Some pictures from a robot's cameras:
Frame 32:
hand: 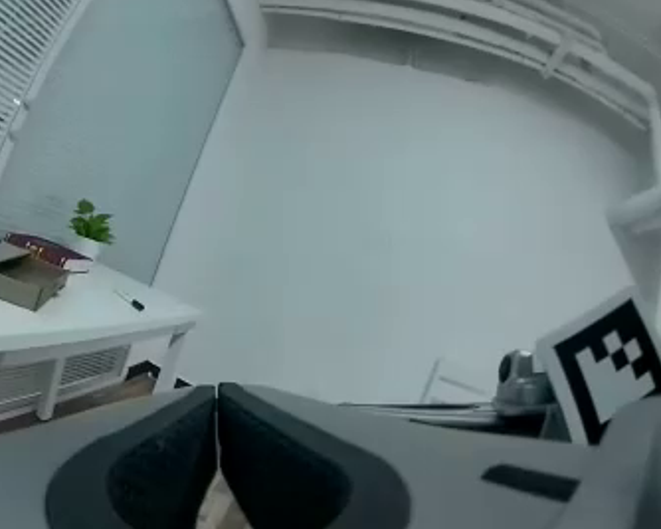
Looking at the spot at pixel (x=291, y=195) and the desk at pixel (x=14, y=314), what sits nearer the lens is the desk at pixel (x=14, y=314).
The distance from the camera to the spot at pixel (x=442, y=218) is 1.89 meters.
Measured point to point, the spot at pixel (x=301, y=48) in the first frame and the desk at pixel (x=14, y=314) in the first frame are 2.39 meters apart.
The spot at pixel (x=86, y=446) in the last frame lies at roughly 0.05 meters from the camera.
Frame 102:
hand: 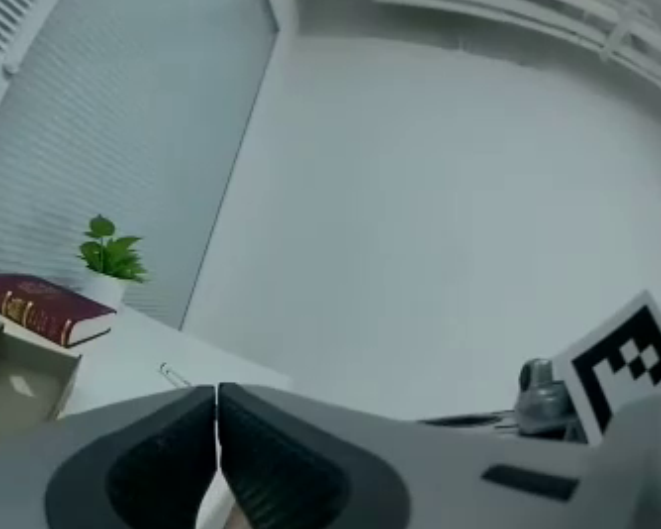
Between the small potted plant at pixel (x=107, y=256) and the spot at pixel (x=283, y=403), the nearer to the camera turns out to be the spot at pixel (x=283, y=403).
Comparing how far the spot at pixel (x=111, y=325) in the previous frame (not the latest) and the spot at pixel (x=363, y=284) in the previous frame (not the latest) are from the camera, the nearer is the spot at pixel (x=111, y=325) in the previous frame (not the latest).
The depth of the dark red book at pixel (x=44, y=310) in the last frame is 0.30 meters.
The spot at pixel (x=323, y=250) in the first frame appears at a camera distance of 1.77 meters.
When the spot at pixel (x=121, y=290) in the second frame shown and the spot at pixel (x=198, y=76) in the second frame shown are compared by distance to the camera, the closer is the spot at pixel (x=121, y=290) in the second frame shown.
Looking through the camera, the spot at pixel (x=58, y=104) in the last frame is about 0.41 meters away.
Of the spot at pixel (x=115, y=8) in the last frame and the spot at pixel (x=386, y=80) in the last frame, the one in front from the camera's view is the spot at pixel (x=115, y=8) in the last frame.
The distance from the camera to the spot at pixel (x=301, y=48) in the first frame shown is 1.94 meters.
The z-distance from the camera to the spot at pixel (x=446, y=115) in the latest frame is 1.66 meters.
